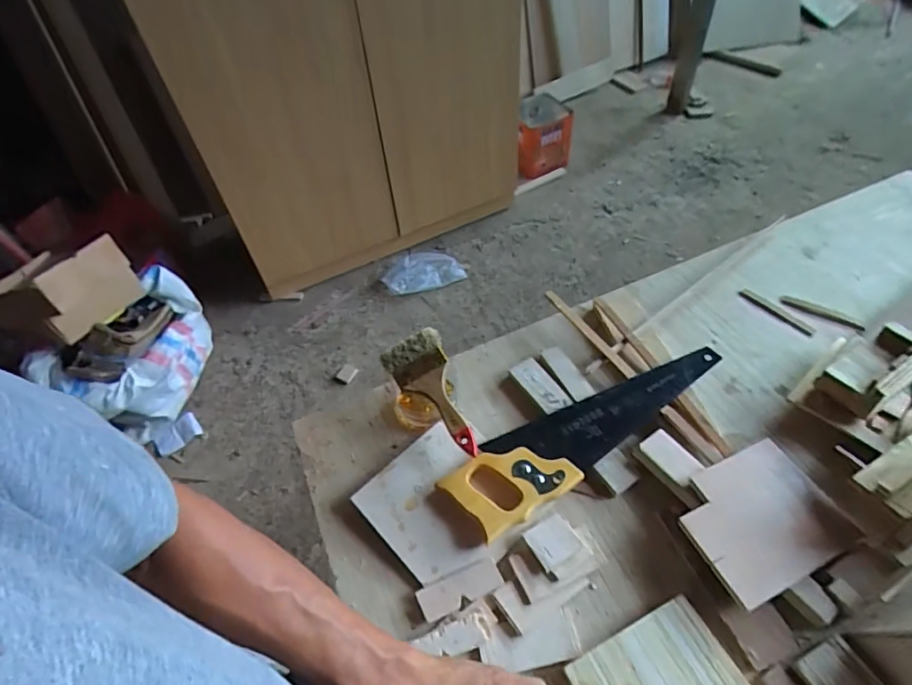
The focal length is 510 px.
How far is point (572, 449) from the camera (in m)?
0.640
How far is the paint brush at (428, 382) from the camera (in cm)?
65.5
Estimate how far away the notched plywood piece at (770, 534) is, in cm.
55.5
